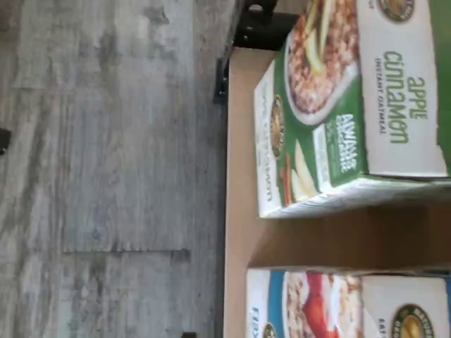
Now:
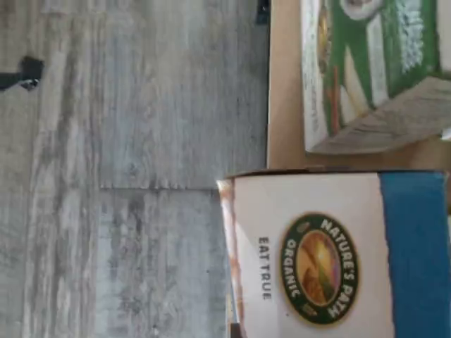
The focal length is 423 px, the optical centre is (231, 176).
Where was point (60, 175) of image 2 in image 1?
[23, 240]
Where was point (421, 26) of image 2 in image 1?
[354, 142]
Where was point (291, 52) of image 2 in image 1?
[245, 133]
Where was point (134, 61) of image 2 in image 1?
[100, 132]
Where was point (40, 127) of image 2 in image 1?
[5, 193]
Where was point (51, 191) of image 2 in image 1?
[13, 255]
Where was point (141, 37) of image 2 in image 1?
[108, 111]
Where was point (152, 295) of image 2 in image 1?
out of view
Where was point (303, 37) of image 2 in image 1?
[256, 122]
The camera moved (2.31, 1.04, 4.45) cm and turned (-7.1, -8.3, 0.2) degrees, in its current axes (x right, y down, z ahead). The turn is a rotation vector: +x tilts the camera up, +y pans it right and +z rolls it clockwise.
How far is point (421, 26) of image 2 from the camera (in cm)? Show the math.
Match in image 1: (354, 142)
Lens distortion: small
With the camera's turn undone = (354, 142) rotated by (7.1, 8.3, -0.2) degrees = (427, 84)
Disparity in y = 84 − 26 = 58 px
Pixels from centre = 84 − 176 = -92 px
Depth = (focal length × move down − pixels from centre × move ahead) ÷ disparity = (423 × 1.04 − (-92) × 4.45) ÷ 58 = (439.92 − (-409.4)) ÷ 58 = 849.32 ÷ 58 = 14.6 cm
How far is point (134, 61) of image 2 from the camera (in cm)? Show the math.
Match in image 1: (100, 132)
Lens distortion: small
With the camera's turn undone = (100, 132) rotated by (7.1, 8.3, -0.2) degrees = (163, 81)
Disparity in x = 163 − 134 = 29 px
Pixels from centre = 163 − 231 = -68 px
Depth = (focal length × move right − pixels from centre × move ahead) ÷ disparity = (423 × 2.31 − (-68) × 4.45) ÷ 29 = (977.13 − (-302.6)) ÷ 29 = 1279.73 ÷ 29 = 44.1 cm
